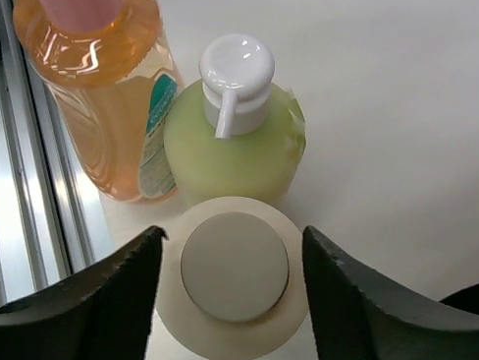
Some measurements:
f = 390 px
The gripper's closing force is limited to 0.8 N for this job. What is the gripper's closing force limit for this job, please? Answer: 0.8 N
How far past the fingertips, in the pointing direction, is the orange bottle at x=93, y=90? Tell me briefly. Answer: 55 mm from the fingertips.
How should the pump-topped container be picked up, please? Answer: Grip it gently around its body and avoid pressing down on the pump.
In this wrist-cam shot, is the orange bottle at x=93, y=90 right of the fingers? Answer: no
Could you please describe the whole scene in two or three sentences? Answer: Three bottles stand close together on a pale, smooth surface, with metal rails running along the left side. One is clear with orange contents, one is pale green with a white pump, and one is cream with a round cap. Dark gripper fingers reach in from the bottom, on either side of the cream one.
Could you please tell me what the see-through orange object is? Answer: It is a clear bottle holding an orange liquid.
